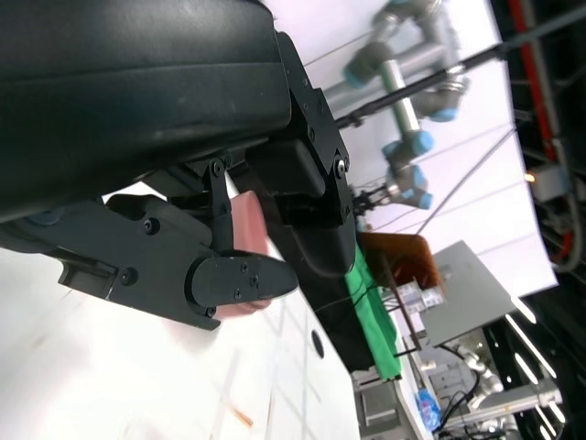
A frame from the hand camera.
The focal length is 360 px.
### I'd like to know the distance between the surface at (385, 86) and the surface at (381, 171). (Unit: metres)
0.746 metres.

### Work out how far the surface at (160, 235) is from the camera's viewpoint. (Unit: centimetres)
9.5 centimetres.

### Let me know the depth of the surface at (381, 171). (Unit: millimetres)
2084 millimetres.

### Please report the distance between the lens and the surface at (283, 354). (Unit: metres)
0.563 metres.

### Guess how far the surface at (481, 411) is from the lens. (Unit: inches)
91.4 inches.

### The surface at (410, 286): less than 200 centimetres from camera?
Yes.

